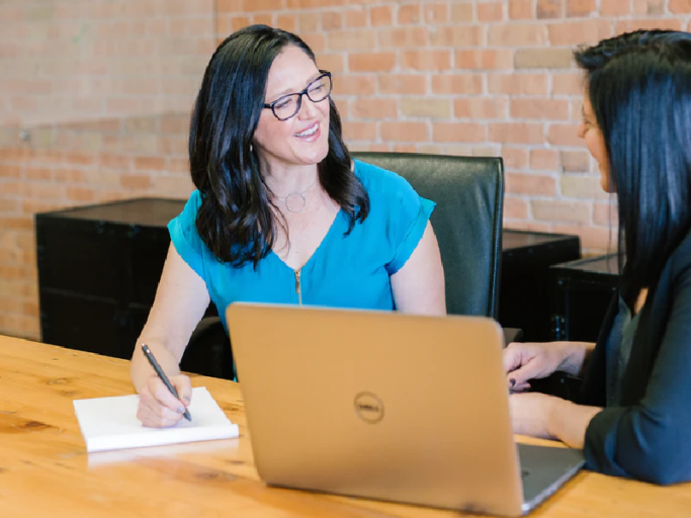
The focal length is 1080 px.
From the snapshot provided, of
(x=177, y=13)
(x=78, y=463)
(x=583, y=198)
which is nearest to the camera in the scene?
(x=78, y=463)

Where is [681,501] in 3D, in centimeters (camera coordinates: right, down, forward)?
(35, 25, 113)

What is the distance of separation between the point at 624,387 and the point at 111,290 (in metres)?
2.41

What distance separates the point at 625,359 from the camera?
1.46 meters

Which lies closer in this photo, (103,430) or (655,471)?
(655,471)

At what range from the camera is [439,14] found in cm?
316

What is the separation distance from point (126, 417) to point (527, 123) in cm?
185

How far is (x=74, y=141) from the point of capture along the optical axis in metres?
4.21

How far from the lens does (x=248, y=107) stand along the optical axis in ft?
6.14

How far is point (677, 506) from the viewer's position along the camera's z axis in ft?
3.68

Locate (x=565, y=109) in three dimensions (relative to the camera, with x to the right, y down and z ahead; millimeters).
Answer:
(598, -407, 2941)

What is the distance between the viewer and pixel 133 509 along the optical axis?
118 centimetres

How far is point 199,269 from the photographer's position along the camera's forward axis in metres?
1.95

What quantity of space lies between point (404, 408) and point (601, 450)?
0.28 metres

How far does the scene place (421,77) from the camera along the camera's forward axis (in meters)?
3.24

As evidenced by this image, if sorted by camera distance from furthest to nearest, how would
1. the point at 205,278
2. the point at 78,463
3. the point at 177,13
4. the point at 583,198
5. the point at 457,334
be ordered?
the point at 177,13 → the point at 583,198 → the point at 205,278 → the point at 78,463 → the point at 457,334

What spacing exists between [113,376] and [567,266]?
1257 millimetres

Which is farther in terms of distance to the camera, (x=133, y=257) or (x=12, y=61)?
(x=12, y=61)

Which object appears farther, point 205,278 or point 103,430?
point 205,278

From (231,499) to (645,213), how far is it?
576mm

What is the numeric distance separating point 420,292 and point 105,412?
2.25 feet

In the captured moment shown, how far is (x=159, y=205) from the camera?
3781 millimetres

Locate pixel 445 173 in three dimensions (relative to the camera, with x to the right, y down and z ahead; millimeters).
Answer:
(192, -164, 2075)
